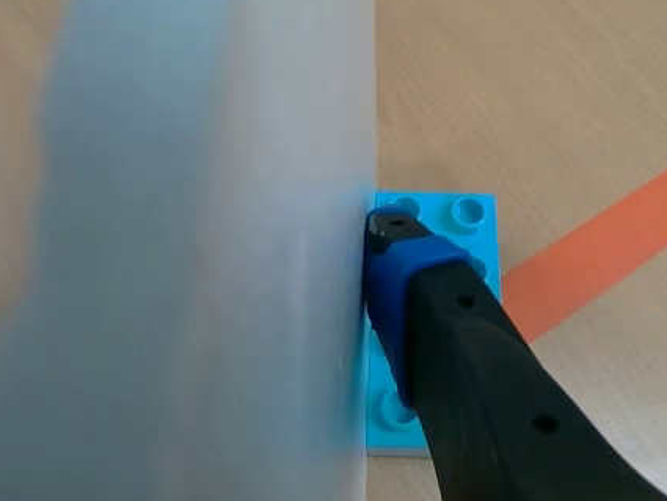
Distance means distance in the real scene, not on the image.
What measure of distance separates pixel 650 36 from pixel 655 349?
0.131 metres

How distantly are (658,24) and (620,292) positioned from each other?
12.4 cm

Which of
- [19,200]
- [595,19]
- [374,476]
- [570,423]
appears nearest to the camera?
[570,423]

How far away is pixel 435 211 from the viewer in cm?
16.7

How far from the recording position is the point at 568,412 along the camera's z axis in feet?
0.229

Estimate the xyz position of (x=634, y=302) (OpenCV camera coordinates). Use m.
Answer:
(0.095, 0.017, 0.184)

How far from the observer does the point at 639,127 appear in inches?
8.33

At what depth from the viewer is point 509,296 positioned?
0.184 metres

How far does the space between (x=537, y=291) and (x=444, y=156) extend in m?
0.054

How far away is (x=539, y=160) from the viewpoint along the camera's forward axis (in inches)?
8.05

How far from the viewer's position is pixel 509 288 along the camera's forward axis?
0.185 meters

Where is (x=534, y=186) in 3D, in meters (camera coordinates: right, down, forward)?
(0.068, -0.022, 0.200)

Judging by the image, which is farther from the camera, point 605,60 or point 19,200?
point 605,60

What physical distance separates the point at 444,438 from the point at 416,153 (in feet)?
0.424

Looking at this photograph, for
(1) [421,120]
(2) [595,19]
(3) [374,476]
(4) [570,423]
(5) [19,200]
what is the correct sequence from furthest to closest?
1. (2) [595,19]
2. (1) [421,120]
3. (5) [19,200]
4. (3) [374,476]
5. (4) [570,423]

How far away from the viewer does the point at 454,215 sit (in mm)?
164

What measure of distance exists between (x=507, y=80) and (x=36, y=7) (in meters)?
0.169

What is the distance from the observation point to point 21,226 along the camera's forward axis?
18.2 cm

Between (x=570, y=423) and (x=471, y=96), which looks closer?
(x=570, y=423)

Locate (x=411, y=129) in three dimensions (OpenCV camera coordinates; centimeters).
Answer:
(2.7, -4.2, 20.8)

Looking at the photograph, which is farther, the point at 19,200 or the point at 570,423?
the point at 19,200

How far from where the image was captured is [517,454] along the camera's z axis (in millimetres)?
65

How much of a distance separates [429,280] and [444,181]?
4.14 inches
